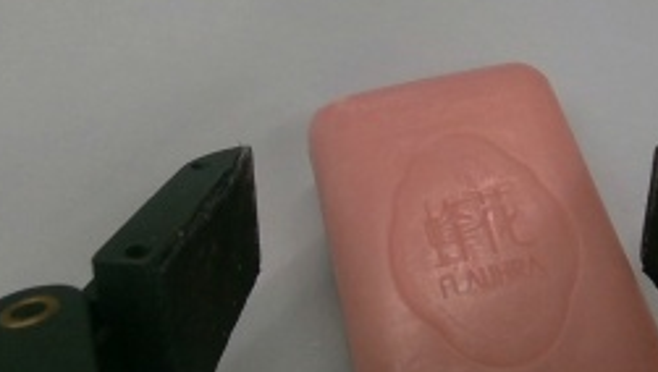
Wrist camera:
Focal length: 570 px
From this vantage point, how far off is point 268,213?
That's 13.8 cm.
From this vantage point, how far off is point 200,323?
That's 7.9 cm.
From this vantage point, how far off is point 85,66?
That's 16.2 cm.
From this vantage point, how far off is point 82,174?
That's 14.8 cm.
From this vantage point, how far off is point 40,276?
That's 13.8 cm.
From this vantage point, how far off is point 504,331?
That's 9.3 cm.
